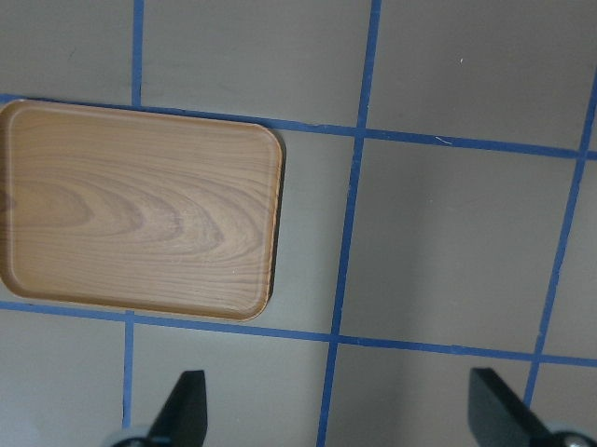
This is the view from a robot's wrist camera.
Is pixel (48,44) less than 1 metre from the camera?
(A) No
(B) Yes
(B)
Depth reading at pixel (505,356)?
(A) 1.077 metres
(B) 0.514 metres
(B)
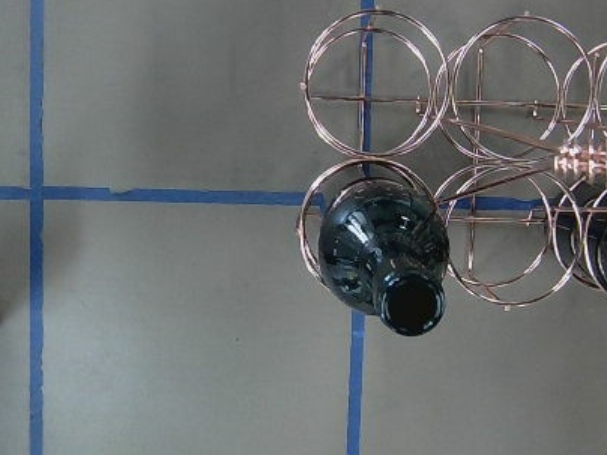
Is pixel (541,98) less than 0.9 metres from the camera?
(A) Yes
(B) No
(A)
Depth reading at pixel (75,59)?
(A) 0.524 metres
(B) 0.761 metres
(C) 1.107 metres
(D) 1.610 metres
(A)
